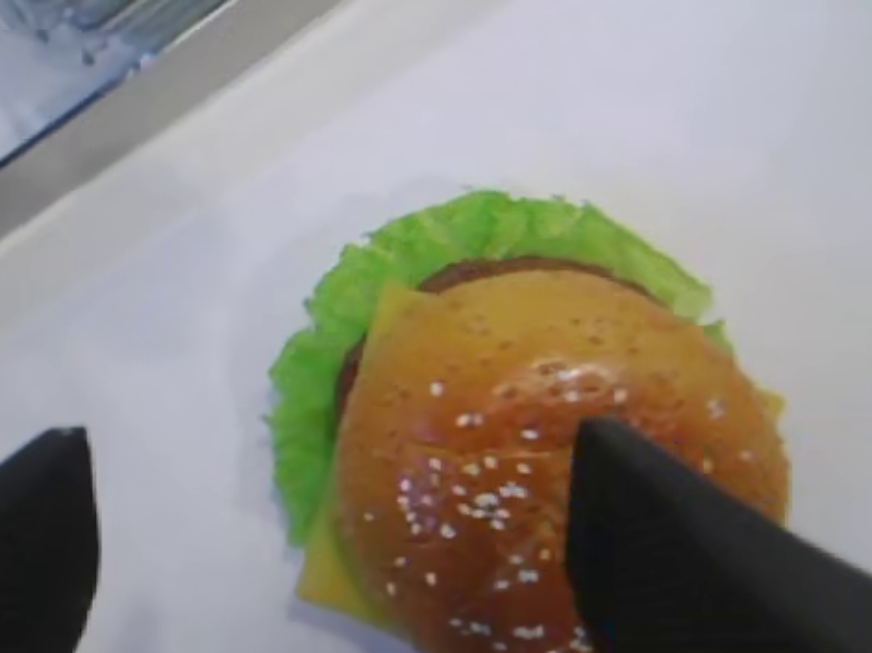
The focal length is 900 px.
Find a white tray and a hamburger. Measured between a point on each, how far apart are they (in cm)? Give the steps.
White tray: at (695, 73), depth ≈ 24.1 cm
Hamburger: at (489, 322), depth ≈ 18.2 cm
Difference across the image ≈ 9.2 cm
Depth difference = 24.1 - 18.2 = 5.9 cm
Distance = √(difference across the image² + depth difference²) = √(9.2² + 5.9²) = 10.9 cm
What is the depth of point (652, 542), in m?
0.09
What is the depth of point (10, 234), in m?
0.29
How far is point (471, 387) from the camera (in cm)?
17.7
